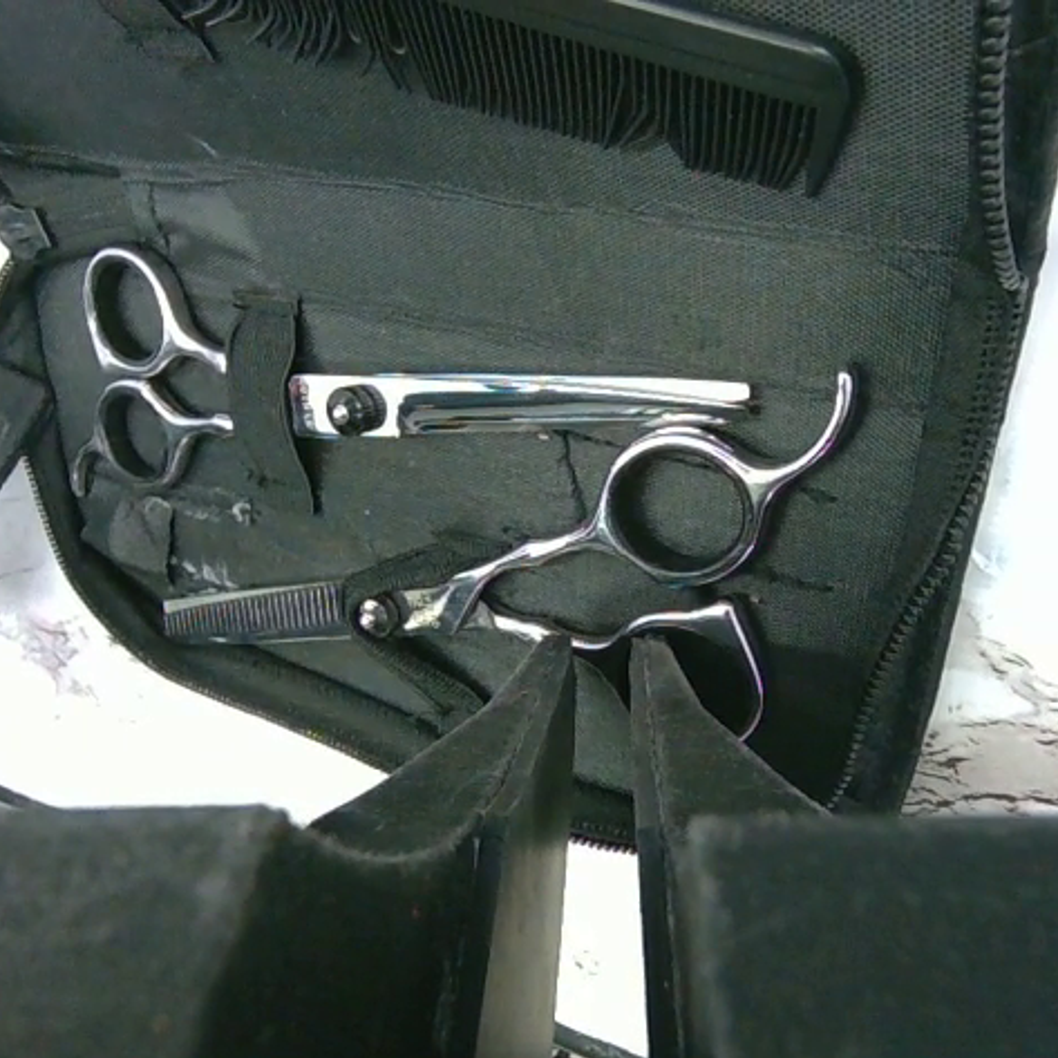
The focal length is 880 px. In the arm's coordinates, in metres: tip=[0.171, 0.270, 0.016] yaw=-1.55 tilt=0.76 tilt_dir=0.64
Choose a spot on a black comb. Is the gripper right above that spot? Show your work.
Black comb: at (745, 99)
Spot straight below the gripper: (598, 657)
Error right in the picture ~ 0.030 m
Error up in the picture ~ 0.081 m
Picture right, in the arm's axes = (cos(yaw), sin(yaw)) = (cos(-1.55), sin(-1.55)) = (0.021, -1.000)
Picture up, in the arm's axes = (-sin(yaw), cos(yaw)) = (1.000, 0.021)
Move = error right * picture right + error up * picture up = 0.030 * (0.021, -1.000) + 0.081 * (1.000, 0.021) = (0.082, -0.028) m
New position = tip + move = (0.171, 0.270) + (0.082, -0.028) = (0.253, 0.242) m
Length of the move = sqrt(0.082**2 + (-0.028)**2) = 0.087 m
Lined up (within 0.02 m)? 0.087 >= 0.02, so no
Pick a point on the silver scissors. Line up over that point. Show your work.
Silver scissors: at (388, 403)
Spot straight below the gripper: (598, 657)
Error right in the picture ~ -0.039 m
Error up in the picture ~ 0.042 m
Picture right, in the arm's axes = (cos(yaw), sin(yaw)) = (cos(-1.55), sin(-1.55)) = (0.021, -1.000)
Picture up, in the arm's axes = (-sin(yaw), cos(yaw)) = (1.000, 0.021)
Move = error right * picture right + error up * picture up = -0.039 * (0.021, -1.000) + 0.042 * (1.000, 0.021) = (0.041, 0.040) m
New position = tip + move = (0.171, 0.270) + (0.041, 0.040) = (0.212, 0.310) m
Length of the move = sqrt(0.041**2 + 0.040**2) = 0.057 m
Lined up before moving (within 0.02 m)? 0.057 >= 0.02, so no
